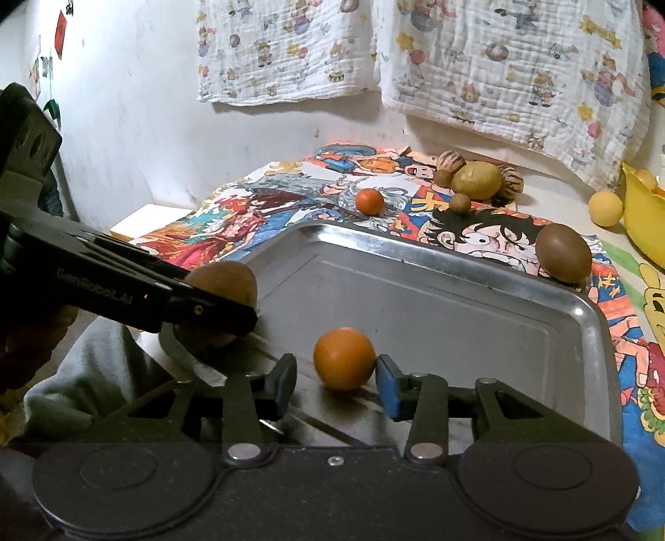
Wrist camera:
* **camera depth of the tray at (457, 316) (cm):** 21.8
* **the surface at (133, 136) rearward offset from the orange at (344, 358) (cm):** 81.9
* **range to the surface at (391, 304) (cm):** 23.3
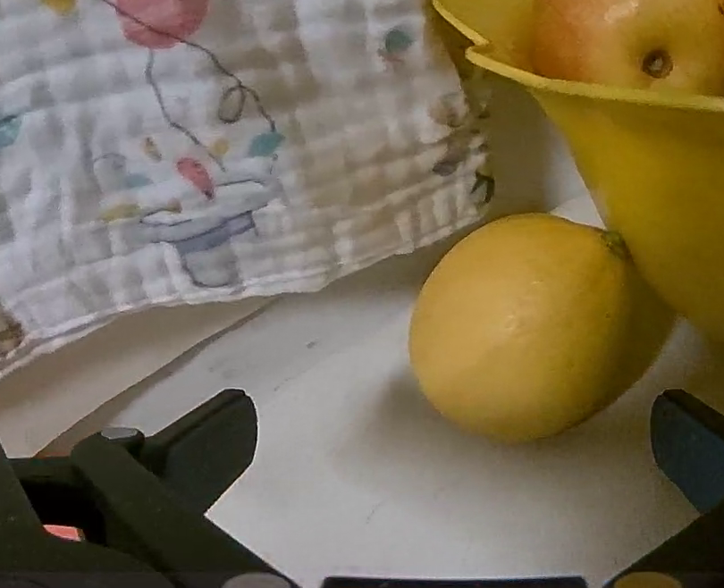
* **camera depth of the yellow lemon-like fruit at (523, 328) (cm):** 15.0
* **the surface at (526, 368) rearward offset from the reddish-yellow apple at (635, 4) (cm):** 2.4
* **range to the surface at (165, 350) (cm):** 21.7
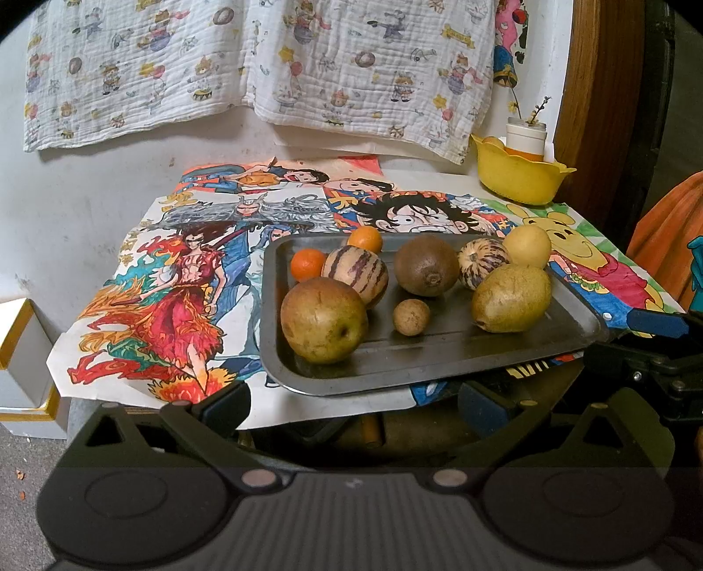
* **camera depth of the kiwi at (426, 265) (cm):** 25.5
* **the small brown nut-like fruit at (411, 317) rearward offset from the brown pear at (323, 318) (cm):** 5.0
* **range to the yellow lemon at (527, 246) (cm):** 30.1
